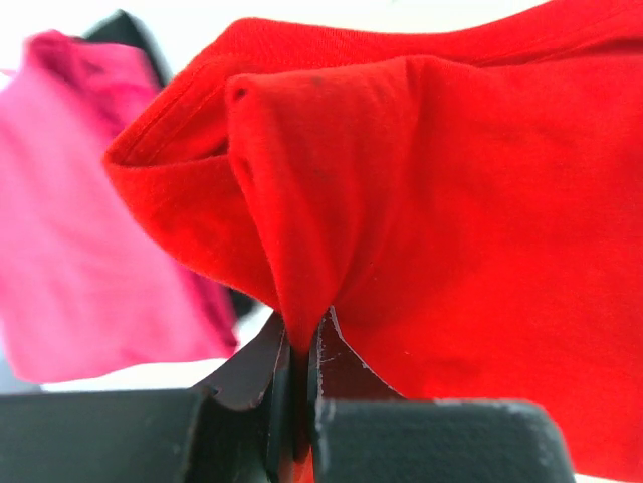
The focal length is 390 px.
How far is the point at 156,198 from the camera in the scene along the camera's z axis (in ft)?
0.433

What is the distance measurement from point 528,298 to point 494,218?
37mm

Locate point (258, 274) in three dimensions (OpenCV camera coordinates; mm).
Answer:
(-23, 10, 129)

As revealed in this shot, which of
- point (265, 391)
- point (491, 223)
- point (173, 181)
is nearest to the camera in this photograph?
point (265, 391)

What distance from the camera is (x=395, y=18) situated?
19.1 centimetres

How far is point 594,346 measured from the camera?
0.164 m

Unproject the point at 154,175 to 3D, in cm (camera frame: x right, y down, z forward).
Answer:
(-5.8, -2.3, 13.0)

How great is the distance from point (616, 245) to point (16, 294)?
1.233ft

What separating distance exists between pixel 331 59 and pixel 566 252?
0.409 ft

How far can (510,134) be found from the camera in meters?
0.150

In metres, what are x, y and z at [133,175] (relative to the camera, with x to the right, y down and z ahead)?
(-0.065, -0.023, 0.131)

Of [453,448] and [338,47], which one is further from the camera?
[338,47]

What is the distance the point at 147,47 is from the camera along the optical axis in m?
0.227

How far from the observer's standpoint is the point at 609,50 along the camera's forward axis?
142 mm

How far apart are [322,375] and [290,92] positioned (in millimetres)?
90

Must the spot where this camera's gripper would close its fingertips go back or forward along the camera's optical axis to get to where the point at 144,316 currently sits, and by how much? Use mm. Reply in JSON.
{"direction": "forward", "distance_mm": 96}

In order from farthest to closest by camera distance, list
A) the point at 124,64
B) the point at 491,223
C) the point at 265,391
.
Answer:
the point at 124,64 → the point at 491,223 → the point at 265,391

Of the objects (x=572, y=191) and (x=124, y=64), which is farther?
(x=124, y=64)

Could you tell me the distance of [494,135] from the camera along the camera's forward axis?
15.1 centimetres

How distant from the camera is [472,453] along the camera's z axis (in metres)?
0.031

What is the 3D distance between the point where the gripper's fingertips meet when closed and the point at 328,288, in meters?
0.025

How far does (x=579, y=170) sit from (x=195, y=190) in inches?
5.62

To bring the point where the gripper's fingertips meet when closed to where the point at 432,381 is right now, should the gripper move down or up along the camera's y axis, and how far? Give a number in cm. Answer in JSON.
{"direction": "down", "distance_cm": 3.5}

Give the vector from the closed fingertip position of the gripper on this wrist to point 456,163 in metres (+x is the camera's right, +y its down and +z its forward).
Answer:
(0.060, -0.057, 0.009)

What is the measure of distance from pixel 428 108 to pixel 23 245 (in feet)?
0.929

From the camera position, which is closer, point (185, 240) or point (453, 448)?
point (453, 448)

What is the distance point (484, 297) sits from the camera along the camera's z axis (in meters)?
0.162
